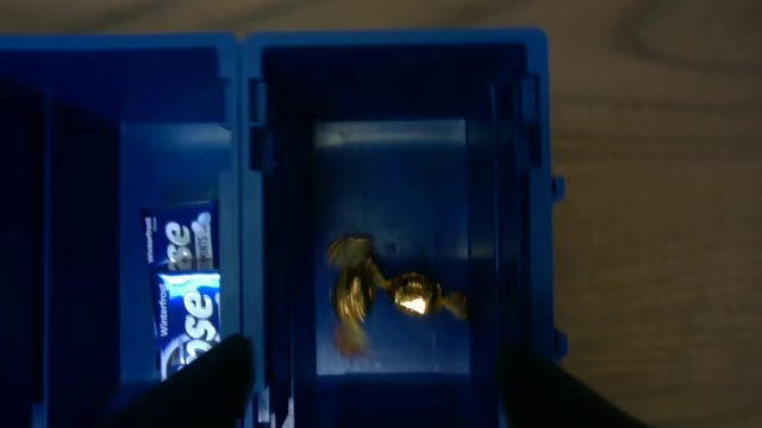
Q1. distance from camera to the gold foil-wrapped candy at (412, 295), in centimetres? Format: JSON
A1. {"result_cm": 19.2}

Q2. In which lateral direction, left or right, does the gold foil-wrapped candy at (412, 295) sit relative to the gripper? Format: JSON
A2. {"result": "right"}

